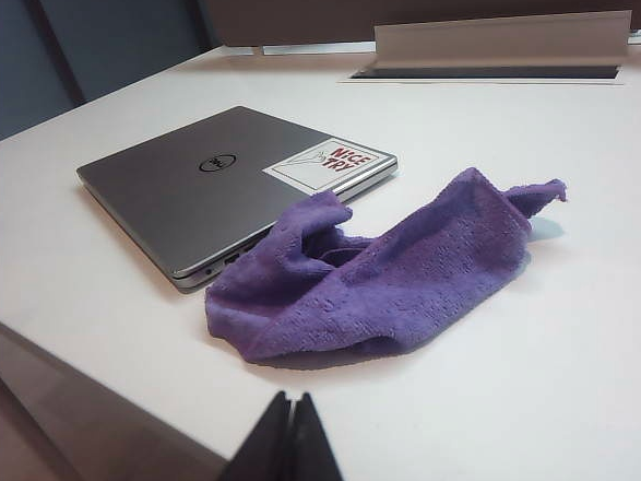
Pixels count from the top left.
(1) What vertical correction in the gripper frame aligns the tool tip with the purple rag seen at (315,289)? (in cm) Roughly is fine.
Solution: Down 12 centimeters
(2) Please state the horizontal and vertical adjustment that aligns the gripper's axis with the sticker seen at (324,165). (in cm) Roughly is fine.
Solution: Left 1 centimeter, down 12 centimeters
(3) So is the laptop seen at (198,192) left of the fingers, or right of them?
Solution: Left
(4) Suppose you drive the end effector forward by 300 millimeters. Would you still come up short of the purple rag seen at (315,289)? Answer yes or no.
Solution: No
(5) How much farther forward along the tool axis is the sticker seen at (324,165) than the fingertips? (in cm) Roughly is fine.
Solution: Roughly 37 centimeters
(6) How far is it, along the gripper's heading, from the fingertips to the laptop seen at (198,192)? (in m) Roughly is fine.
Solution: Roughly 0.35 meters
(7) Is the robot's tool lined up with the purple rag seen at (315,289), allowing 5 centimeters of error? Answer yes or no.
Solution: No
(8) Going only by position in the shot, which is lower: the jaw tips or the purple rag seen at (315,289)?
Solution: The jaw tips
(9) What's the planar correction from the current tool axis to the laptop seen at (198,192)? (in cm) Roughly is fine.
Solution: Left 14 centimeters; down 15 centimeters
